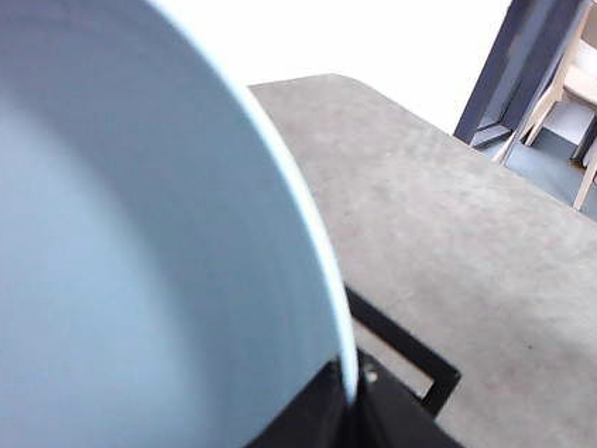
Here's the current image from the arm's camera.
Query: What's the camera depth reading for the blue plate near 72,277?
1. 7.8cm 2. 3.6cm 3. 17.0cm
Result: 3
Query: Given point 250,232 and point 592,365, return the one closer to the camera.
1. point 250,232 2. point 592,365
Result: 1
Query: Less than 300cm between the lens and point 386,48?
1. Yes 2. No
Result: 1
